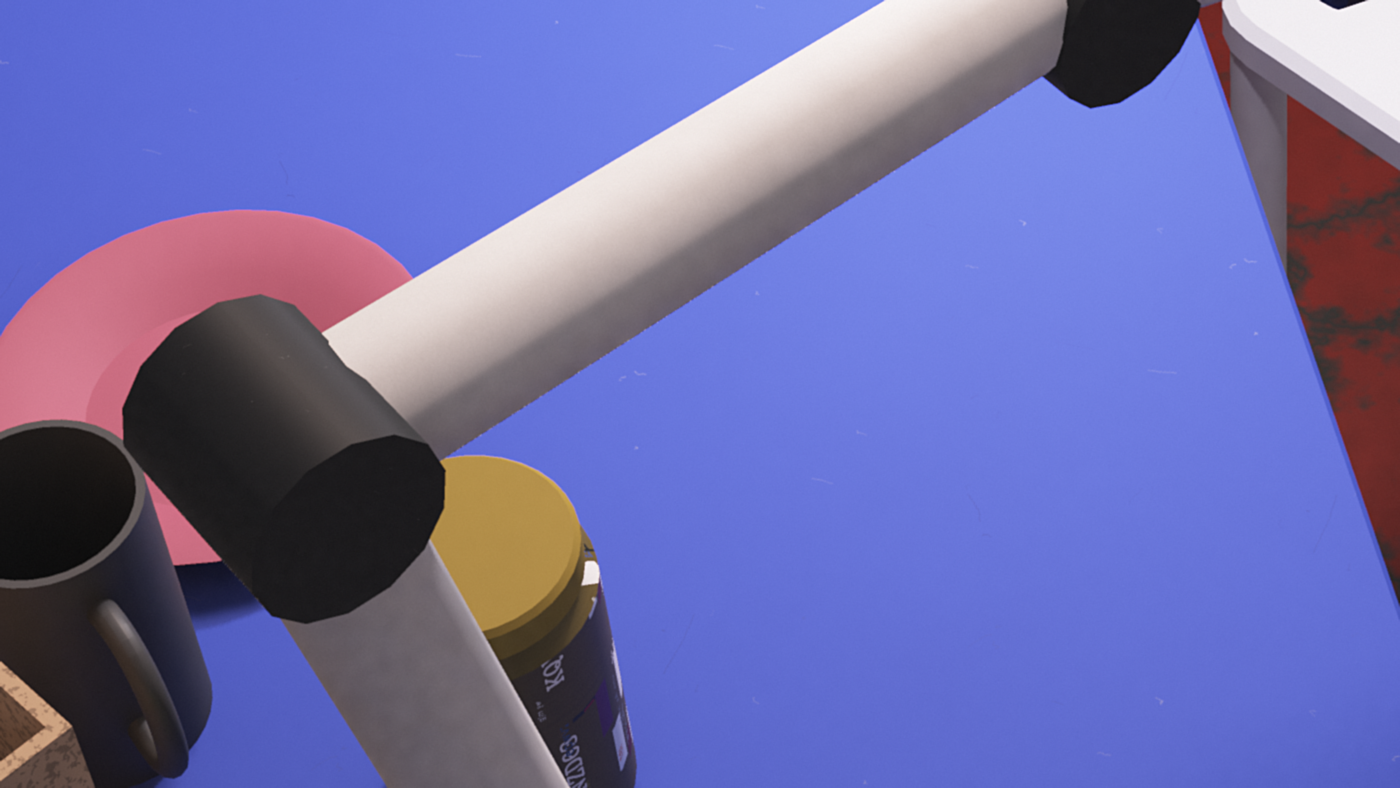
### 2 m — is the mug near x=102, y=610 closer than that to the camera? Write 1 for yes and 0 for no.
1

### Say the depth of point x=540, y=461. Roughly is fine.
1.4 m

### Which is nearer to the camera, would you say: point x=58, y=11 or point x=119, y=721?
point x=119, y=721

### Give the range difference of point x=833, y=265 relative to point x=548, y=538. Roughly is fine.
0.2 m

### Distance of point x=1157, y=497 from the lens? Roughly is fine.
1.4 m

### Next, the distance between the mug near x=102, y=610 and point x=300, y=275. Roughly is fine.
0.2 m

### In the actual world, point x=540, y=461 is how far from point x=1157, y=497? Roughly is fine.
0.2 m

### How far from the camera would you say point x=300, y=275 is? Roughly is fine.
1.5 m

